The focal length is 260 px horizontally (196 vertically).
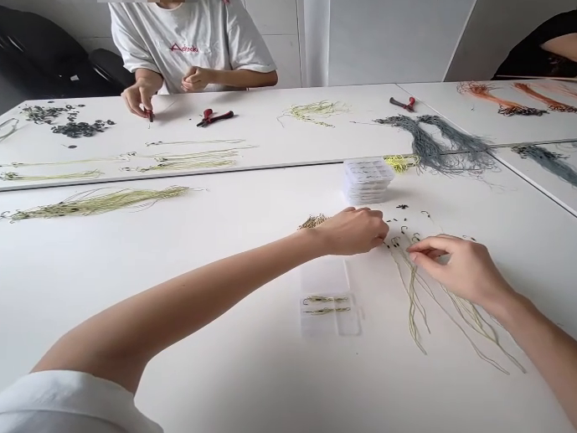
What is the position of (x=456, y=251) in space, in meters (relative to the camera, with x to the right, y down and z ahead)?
(0.189, 0.052, 0.270)

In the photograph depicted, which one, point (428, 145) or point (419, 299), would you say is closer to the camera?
point (419, 299)

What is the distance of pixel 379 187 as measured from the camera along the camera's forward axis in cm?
42.0

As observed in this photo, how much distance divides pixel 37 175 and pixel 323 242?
62.6cm

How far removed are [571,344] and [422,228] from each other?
0.831 feet

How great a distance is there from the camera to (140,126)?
0.754m

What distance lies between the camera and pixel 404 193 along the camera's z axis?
485 millimetres

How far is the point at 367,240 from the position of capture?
32.0 centimetres

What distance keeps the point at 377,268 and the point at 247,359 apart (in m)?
0.217

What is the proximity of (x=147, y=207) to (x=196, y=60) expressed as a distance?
0.701 metres

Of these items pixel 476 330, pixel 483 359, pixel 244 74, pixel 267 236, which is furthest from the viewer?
pixel 244 74

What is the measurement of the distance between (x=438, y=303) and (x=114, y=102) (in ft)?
3.606

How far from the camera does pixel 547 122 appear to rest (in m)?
0.663

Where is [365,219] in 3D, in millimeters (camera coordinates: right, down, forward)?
(99, 5, 328)

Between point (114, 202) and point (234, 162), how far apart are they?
0.770 ft

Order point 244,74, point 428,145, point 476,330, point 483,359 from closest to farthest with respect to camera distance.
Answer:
point 483,359 < point 476,330 < point 428,145 < point 244,74

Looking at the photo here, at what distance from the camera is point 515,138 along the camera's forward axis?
606mm

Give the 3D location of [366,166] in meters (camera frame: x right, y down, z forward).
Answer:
(0.126, -0.104, 0.416)

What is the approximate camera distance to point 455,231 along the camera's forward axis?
39.8 cm

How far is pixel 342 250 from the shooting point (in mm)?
303

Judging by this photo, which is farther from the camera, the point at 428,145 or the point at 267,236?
the point at 428,145

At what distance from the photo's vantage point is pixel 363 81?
40.38 inches

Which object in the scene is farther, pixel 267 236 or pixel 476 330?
pixel 267 236
